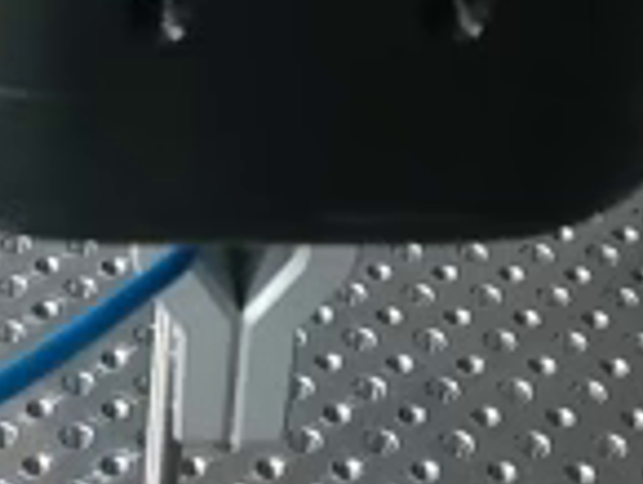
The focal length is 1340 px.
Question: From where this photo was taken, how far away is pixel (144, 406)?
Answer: 0.354 m.

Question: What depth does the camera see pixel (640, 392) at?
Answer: 0.384 m.

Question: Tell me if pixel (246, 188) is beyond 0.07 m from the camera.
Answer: Yes.

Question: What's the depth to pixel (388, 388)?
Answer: 0.373 m.

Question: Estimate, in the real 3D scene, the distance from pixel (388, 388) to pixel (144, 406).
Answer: 0.068 m.

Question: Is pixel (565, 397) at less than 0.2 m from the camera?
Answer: No.

